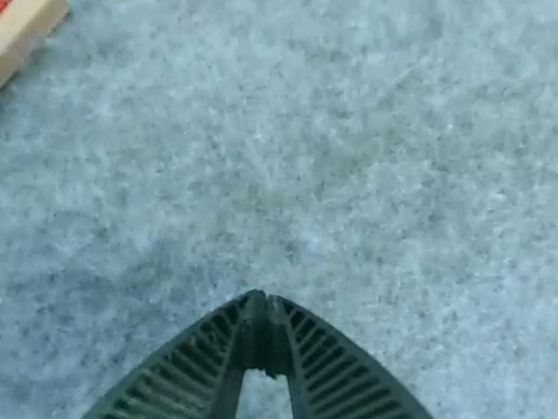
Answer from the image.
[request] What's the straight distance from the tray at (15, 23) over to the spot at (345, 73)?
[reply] approximately 98 mm
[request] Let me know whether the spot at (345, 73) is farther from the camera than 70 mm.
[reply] yep
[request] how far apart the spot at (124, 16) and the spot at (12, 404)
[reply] approximately 116 mm
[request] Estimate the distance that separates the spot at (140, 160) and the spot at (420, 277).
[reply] approximately 87 mm
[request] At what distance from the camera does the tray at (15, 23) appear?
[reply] approximately 147 mm
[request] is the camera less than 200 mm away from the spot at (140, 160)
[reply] yep
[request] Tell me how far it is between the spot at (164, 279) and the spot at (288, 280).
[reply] approximately 35 mm
